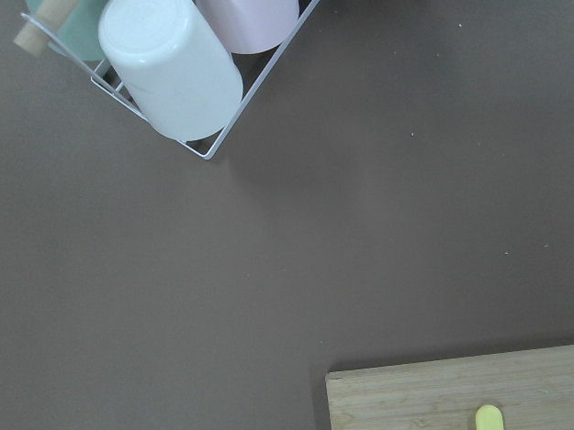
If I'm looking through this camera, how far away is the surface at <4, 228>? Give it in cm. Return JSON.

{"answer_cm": 39.7}

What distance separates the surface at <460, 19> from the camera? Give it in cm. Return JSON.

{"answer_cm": 39.1}

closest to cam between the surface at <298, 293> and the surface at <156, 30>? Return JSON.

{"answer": "surface at <156, 30>"}

